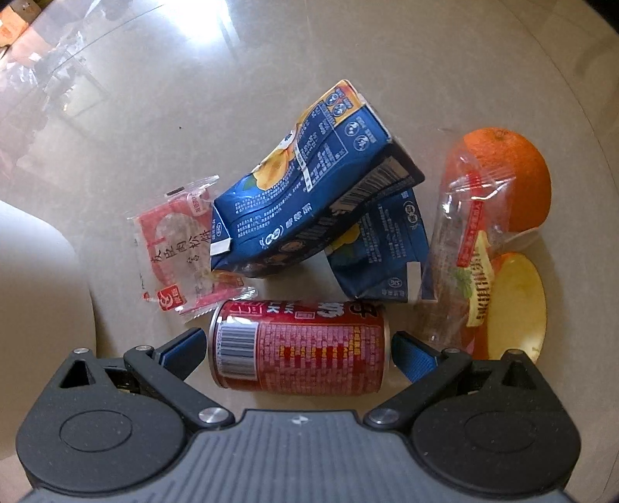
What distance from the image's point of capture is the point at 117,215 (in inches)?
8.61

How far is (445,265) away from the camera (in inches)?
5.75

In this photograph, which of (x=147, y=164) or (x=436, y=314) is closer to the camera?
(x=436, y=314)

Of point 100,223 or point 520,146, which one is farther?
point 100,223

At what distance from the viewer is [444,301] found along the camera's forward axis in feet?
0.473

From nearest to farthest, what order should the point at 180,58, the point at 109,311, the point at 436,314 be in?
the point at 436,314 → the point at 109,311 → the point at 180,58

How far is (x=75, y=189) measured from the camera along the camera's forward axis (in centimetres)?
23.2

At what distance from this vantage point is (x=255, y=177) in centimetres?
15.7

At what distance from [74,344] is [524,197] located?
0.320 m

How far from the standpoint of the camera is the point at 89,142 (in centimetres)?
24.2

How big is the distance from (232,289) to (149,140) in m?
0.172

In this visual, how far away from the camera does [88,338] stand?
0.565 ft

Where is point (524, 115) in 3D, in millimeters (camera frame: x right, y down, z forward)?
(234, -149, 199)

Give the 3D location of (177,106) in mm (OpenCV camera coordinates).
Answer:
(-120, -148, 233)

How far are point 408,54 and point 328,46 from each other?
3.26 inches

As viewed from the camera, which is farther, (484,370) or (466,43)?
(466,43)

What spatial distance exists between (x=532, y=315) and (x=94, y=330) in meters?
0.334

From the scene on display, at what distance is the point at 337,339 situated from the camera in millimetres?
131

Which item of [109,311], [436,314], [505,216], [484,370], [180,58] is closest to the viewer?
[484,370]

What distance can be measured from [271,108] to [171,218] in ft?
0.409

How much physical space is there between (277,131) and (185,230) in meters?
0.107

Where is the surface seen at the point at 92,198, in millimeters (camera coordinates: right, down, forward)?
(-209, -60, 226)

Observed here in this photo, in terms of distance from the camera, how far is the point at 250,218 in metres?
0.149
